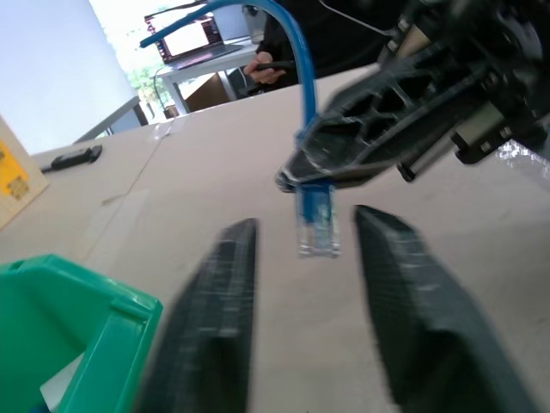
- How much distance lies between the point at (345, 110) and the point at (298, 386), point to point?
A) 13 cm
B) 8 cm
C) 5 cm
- A
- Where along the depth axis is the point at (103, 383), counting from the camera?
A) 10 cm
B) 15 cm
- B
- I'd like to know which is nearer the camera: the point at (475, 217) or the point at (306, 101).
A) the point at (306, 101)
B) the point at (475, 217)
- A
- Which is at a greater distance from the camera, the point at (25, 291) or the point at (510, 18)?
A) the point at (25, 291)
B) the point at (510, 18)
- A
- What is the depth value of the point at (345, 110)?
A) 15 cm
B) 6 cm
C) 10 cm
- C
